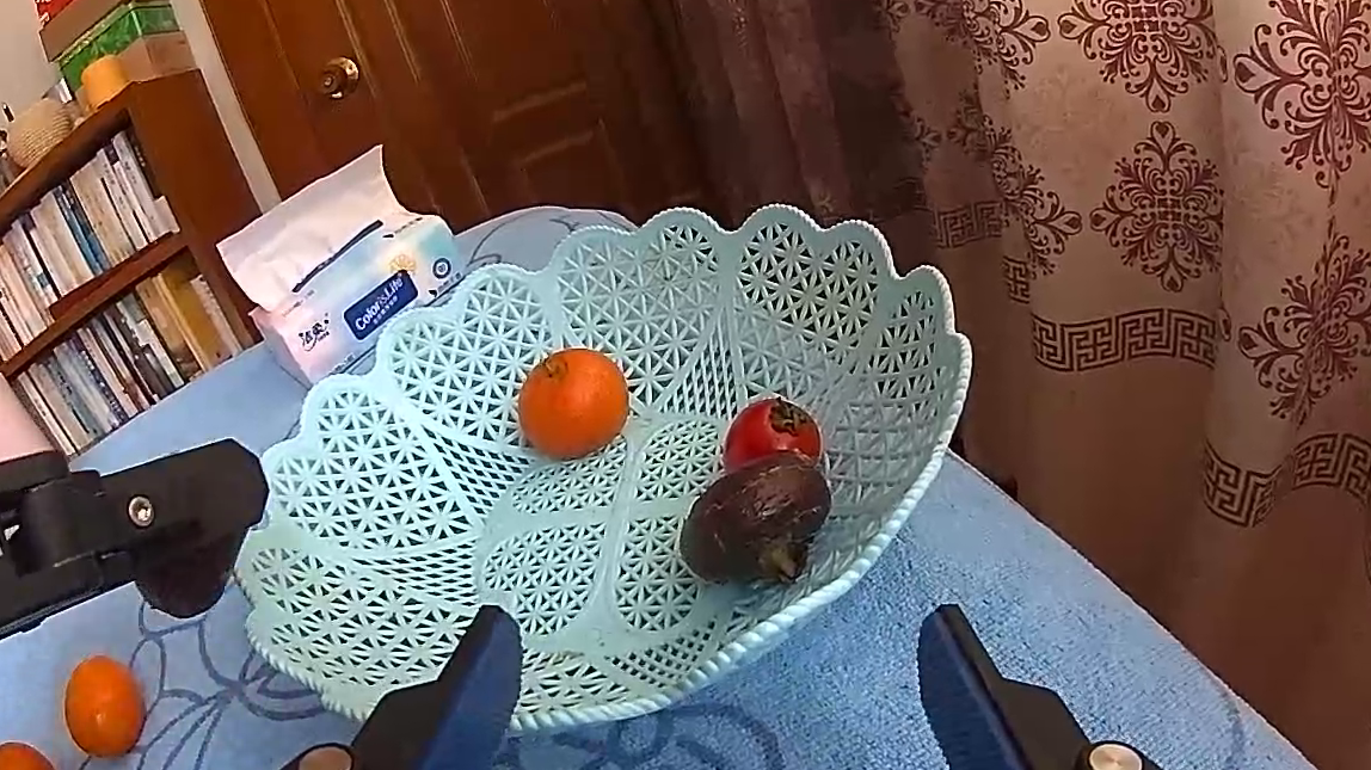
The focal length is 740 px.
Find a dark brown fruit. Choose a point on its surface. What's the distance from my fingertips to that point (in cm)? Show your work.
Where the fingertips would meet: at (720, 635), depth ≈ 12.9 cm
Dark brown fruit: at (751, 525), depth ≈ 17.2 cm
Ahead = object depth - fingertip depth = 17.2 - 12.9 = 4.3 cm
Right of the fingertips ≈ 0.8 cm
Down from the fingertips ≈ -1.5 cm
Total distance = √(ahead² + right² + down²) = √(4.3² + 0.8² + (-1.5)²) = 4.6 cm
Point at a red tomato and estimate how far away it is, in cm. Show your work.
Location: (764, 429)
Opposite edges: (726, 436), (817, 427)
Apparent span = √((817 - 726)² + (436 - 427)²) = 91 px
Actual span ≈ 2.6 cm
Depth = focal length × actual span / apparent span = 740 × 2.6 / 91 = 21.1 cm
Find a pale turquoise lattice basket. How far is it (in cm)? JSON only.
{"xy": [412, 509], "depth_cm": 23.9}
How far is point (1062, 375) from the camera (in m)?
0.617
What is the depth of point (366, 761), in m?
0.074
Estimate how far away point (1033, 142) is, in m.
0.504
